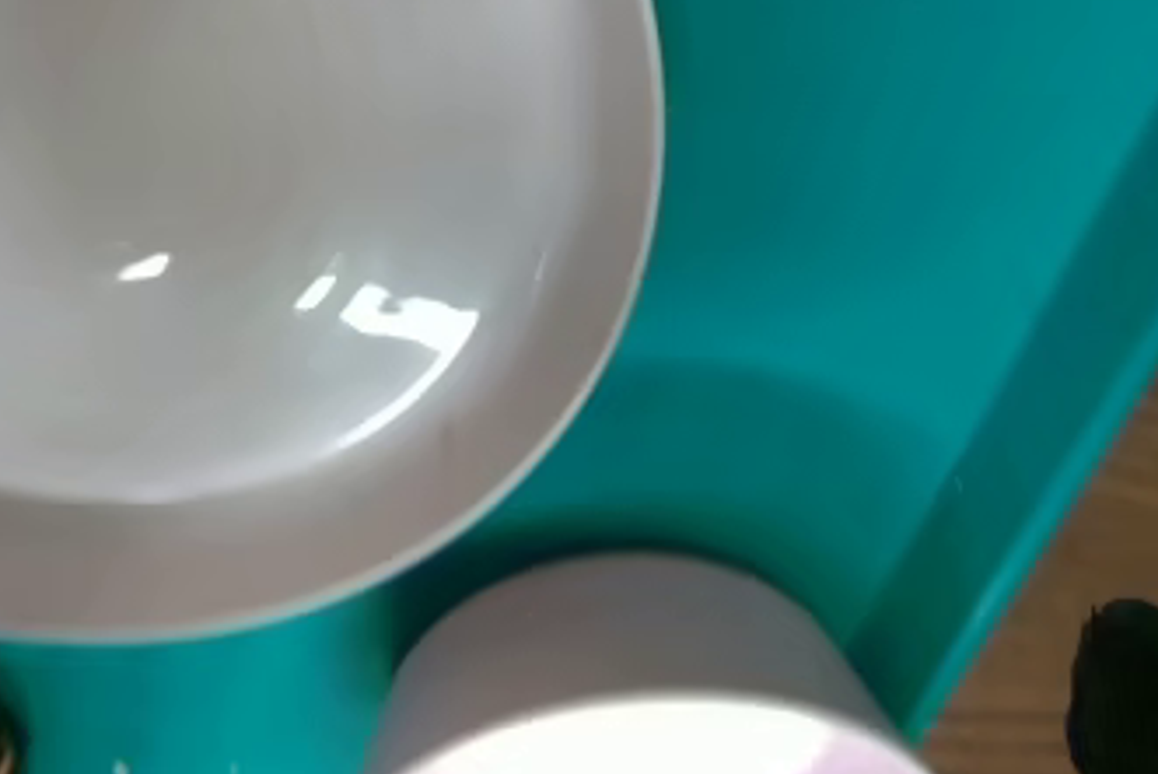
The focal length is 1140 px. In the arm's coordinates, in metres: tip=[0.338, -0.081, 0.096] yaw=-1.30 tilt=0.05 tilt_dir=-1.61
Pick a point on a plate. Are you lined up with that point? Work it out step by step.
Plate: pixel (36, 103)
Going straight down, the gripper lands at: (500, 171)
Offset right in the image ≈ -0.071 m
Offset up in the image ≈ 0.013 m
Image right, in the arm's axes = (cos(yaw), sin(yaw)) = (cos(-1.30), sin(-1.30)) = (0.267, -0.964)
Image up, in the arm's axes = (-sin(yaw), cos(yaw)) = (0.964, 0.267)
Move = offset right × image right + offset up × image up = -0.071 × (0.267, -0.964) + 0.013 × (0.964, 0.267) = (-0.006, 0.072) m
Target = tip + move = (0.338, -0.081) + (-0.006, 0.072) = (0.332, -0.009) m
Distance to move = √((-0.006)² + 0.072²) = 0.072 m
Lined up (within 0.02 m)? 0.072 ≥ 0.02, so no
